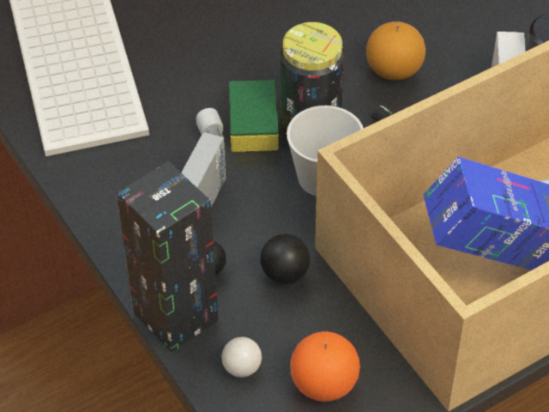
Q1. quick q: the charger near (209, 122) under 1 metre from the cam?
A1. no

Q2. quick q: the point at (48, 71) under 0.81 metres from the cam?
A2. no

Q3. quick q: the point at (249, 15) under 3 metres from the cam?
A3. yes

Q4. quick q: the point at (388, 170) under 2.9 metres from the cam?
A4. yes

